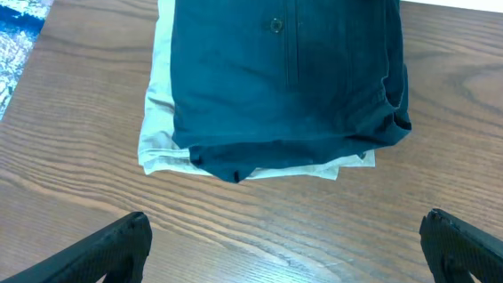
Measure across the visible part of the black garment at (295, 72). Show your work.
Physical size ≈ 23.9 cm
Edges: (171, 72), (405, 72)
Apparent size = 405 - 171 = 234 px
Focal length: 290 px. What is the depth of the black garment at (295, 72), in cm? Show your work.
Depth = focal length * physical size / apparent size = 290 * 23.9 / 234 = 29.6 cm
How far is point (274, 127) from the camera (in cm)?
28.6
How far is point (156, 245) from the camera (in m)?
0.349
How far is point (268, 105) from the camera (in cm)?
28.9
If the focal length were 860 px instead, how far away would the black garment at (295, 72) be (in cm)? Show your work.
Depth = focal length * physical size / apparent size = 860 * 23.9 / 234 = 87.8 cm
